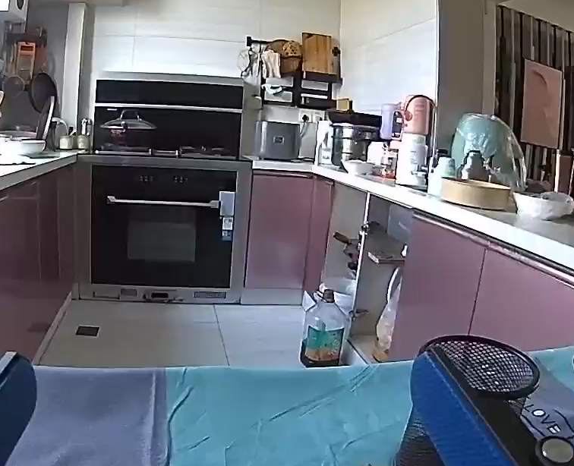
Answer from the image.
What is the distance between the camera and the spot at pixel (351, 146)? Give it in feet. Leave out the unit.
Answer: 7.0
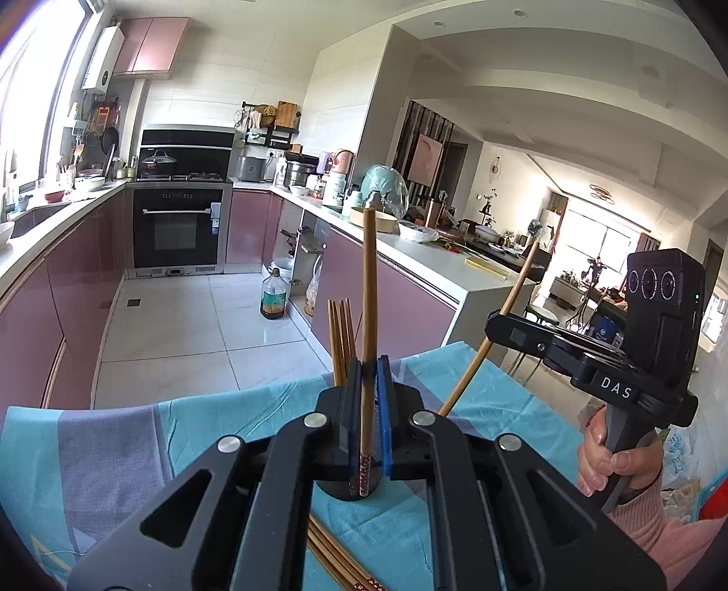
What is the distance between the camera and the spot at pixel (380, 104)? Give it in feet. Leave out the unit.
Answer: 5.1
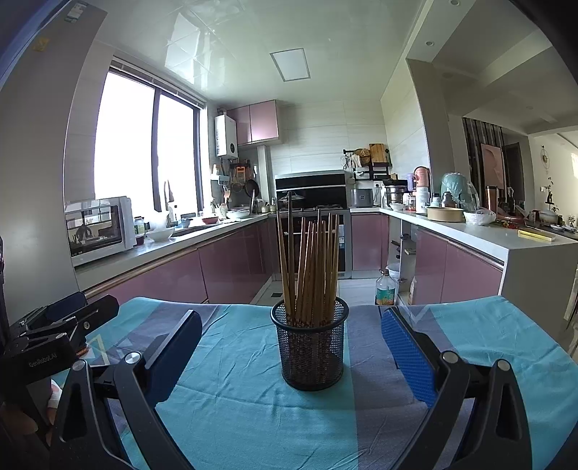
What is the distance between the camera and the spot at pixel (261, 321)? Give it in feet. Leave out the unit.
Answer: 1.3
